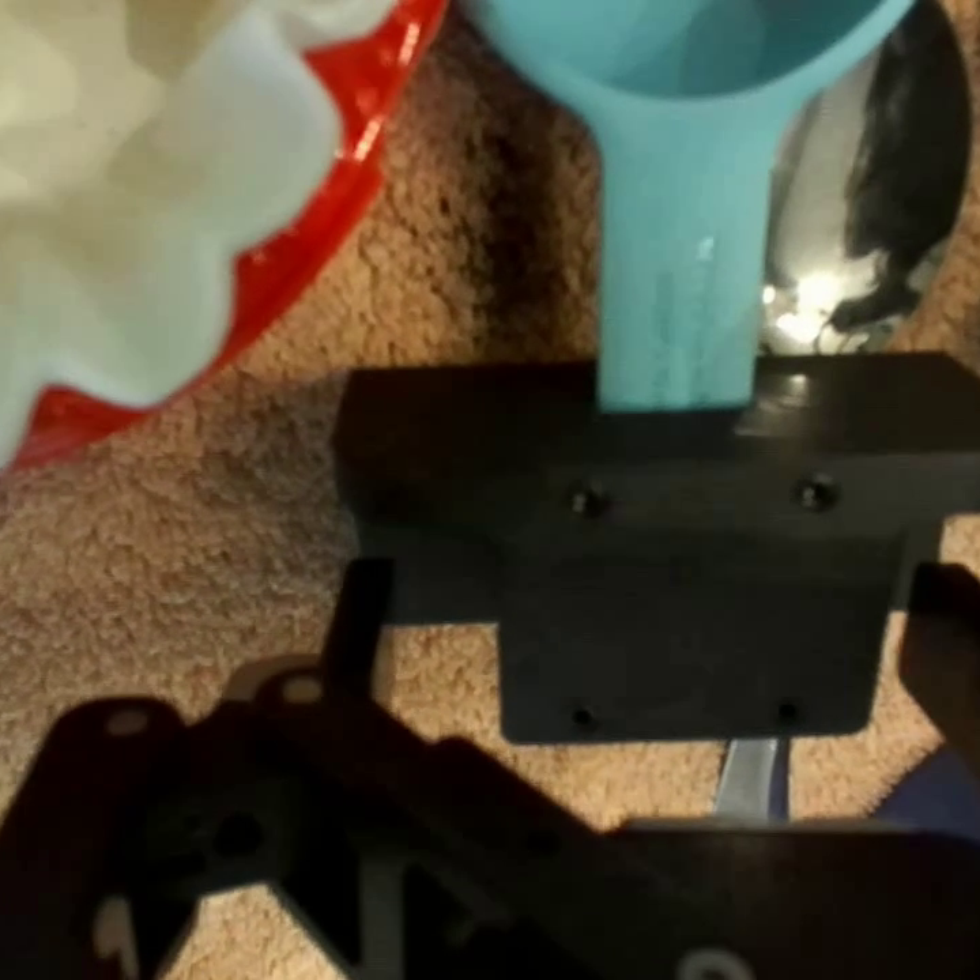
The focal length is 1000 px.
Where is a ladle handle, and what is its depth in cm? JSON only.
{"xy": [685, 172], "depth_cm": 13.0}
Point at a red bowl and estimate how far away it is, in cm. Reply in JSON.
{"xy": [364, 70], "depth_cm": 9.5}
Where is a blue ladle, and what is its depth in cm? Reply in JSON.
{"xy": [685, 76], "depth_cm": 13.2}
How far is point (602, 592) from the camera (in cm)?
13.7
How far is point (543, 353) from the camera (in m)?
0.173
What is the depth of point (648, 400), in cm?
14.3
